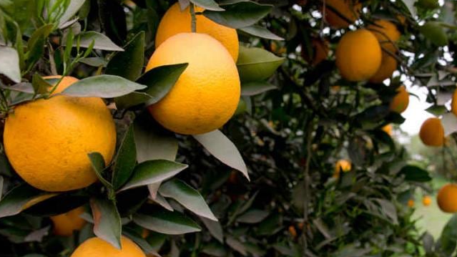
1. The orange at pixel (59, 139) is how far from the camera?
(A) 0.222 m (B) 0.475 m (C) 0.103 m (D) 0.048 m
B
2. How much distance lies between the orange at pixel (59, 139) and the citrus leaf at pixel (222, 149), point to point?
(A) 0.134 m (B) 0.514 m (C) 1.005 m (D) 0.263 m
A
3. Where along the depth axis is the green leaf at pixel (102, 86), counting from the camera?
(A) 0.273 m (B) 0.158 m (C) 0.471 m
C
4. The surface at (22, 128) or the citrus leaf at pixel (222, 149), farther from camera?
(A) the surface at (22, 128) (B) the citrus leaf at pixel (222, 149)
B
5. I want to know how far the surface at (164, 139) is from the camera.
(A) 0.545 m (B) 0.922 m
A
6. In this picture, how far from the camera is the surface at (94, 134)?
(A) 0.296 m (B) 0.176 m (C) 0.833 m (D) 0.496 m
D
